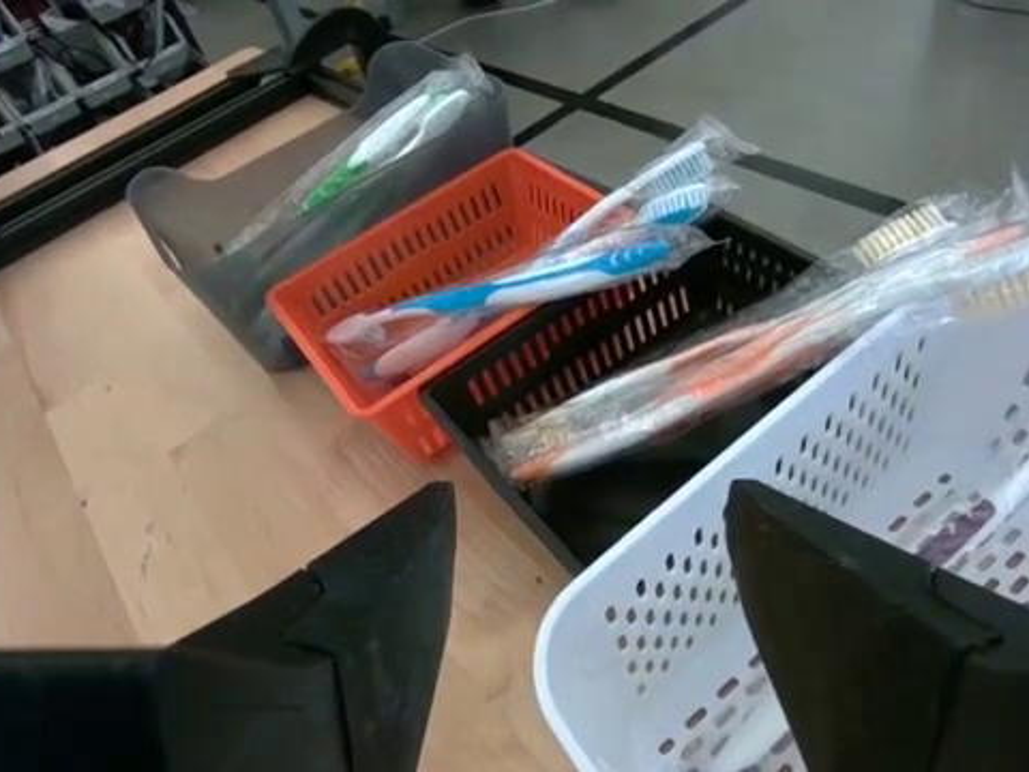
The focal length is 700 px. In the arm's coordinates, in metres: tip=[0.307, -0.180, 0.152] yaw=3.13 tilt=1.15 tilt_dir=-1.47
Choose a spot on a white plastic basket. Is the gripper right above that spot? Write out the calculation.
White plastic basket: pixel (920, 414)
Spot straight below the gripper: below the picture
Gap right in the picture ≈ 0.104 m
Gap up in the picture ≈ 0.101 m
Picture right, in the arm's axes = (cos(yaw), sin(yaw)) = (cos(3.13), sin(3.13)) = (-1.000, 0.012)
Picture up, in the arm's axes = (-sin(yaw), cos(yaw)) = (-0.012, -1.000)
Move = gap right * picture right + gap up * picture up = 0.104 * (-1.000, 0.012) + 0.101 * (-0.012, -1.000) = (-0.105, -0.100) m
Target = tip + move = (0.307, -0.180) + (-0.105, -0.100) = (0.202, -0.280) m
Length of the move = sqrt((-0.105)^2 + (-0.100)^2) = 0.145 m
Lined up (within 0.02 m)? 0.145 >= 0.02, so no
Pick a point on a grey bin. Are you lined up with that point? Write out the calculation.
Grey bin: pixel (198, 213)
Spot straight below the gripper: below the picture
Gap right in the picture ≈ -0.222 m
Gap up in the picture ≈ 0.289 m
Picture right, in the arm's axes = (cos(yaw), sin(yaw)) = (cos(3.13), sin(3.13)) = (-1.000, 0.012)
Picture up, in the arm's axes = (-sin(yaw), cos(yaw)) = (-0.012, -1.000)
Move = gap right * picture right + gap up * picture up = -0.222 * (-1.000, 0.012) + 0.289 * (-0.012, -1.000) = (0.219, -0.292) m
Target = tip + move = (0.307, -0.180) + (0.219, -0.292) = (0.526, -0.472) m
Length of the move = sqrt(0.219^2 + (-0.292)^2) = 0.365 m
Lined up (within 0.02 m)? 0.365 >= 0.02, so no
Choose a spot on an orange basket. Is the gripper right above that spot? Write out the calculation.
Orange basket: pixel (479, 226)
Spot straight below the gripper: below the picture
Gap right in the picture ≈ -0.062 m
Gap up in the picture ≈ 0.264 m
Picture right, in the arm's axes = (cos(yaw), sin(yaw)) = (cos(3.13), sin(3.13)) = (-1.000, 0.012)
Picture up, in the arm's axes = (-sin(yaw), cos(yaw)) = (-0.012, -1.000)
Move = gap right * picture right + gap up * picture up = -0.062 * (-1.000, 0.012) + 0.264 * (-0.012, -1.000) = (0.059, -0.265) m
Target = tip + move = (0.307, -0.180) + (0.059, -0.265) = (0.366, -0.445) m
Length of the move = sqrt(0.059^2 + (-0.265)^2) = 0.271 m
Lined up (within 0.02 m)? 0.271 >= 0.02, so no
